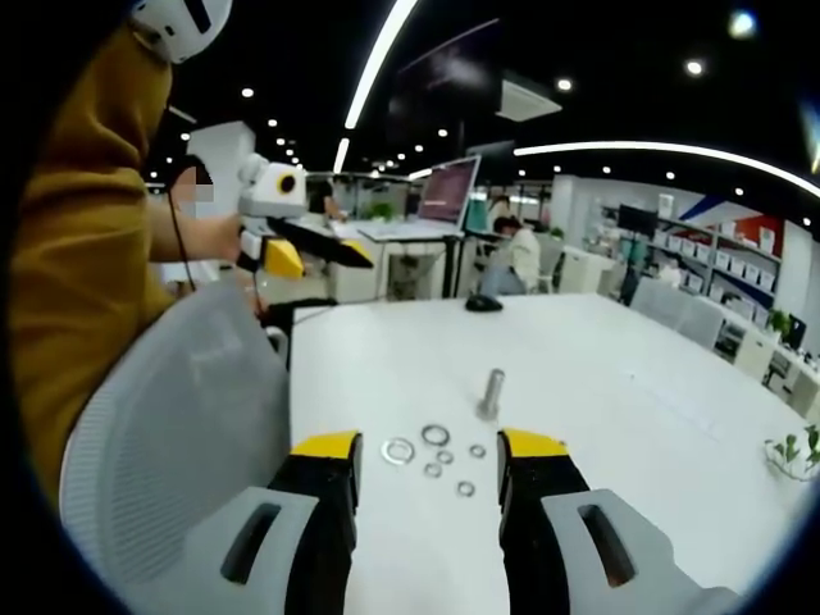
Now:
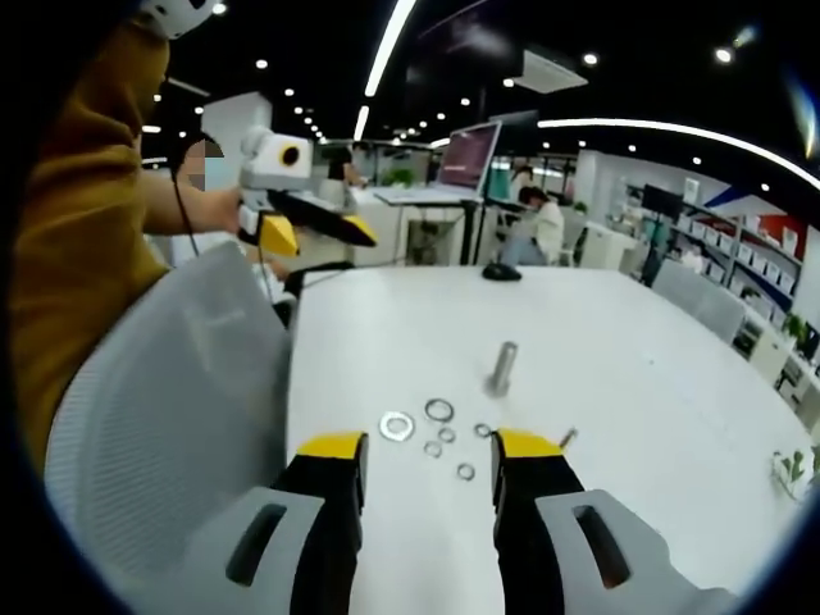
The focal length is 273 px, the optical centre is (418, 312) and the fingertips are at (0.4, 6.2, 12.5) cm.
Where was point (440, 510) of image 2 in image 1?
[443, 524]
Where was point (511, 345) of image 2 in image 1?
[499, 371]
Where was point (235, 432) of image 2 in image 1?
[240, 465]
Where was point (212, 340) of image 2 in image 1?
[216, 372]
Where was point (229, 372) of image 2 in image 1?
[232, 406]
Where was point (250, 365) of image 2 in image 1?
[252, 398]
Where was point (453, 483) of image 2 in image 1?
[453, 500]
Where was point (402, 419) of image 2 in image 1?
[402, 445]
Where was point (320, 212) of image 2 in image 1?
[319, 237]
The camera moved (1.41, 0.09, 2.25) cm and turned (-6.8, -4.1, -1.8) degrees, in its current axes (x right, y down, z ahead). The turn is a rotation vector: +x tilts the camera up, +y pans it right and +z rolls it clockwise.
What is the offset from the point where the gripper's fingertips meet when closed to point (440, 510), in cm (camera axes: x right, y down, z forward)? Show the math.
Match in image 1: (443, 524)
Lens distortion: too large to triangulate
Depth by eye ≈ 17.9 cm
Right of the camera ≈ 1.7 cm
Down from the camera ≈ 16.2 cm
From the fingertips = (right, down, depth) − fingertips = (1.7, 16.2, 17.9) − (0.4, 6.2, 12.5) = (1.3, 10.0, 5.4) cm
Between the fingers? no
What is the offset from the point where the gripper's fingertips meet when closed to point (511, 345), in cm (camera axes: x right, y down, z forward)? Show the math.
Match in image 1: (499, 371)
Lens distortion: small
With the camera's turn undone = (499, 371) rotated by (6.8, 4.1, 1.8) degrees = (518, 342)
Disparity in x = 518 − 511 = 7 px, too small to triangulate
Depth by eye ≈ 28.3 cm
Right of the camera ≈ 10.1 cm
Down from the camera ≈ 3.6 cm
From the fingertips = (right, down, depth) − fingertips = (10.1, 3.6, 28.3) − (0.4, 6.2, 12.5) = (9.7, -2.6, 15.8) cm
Between the fingers? no
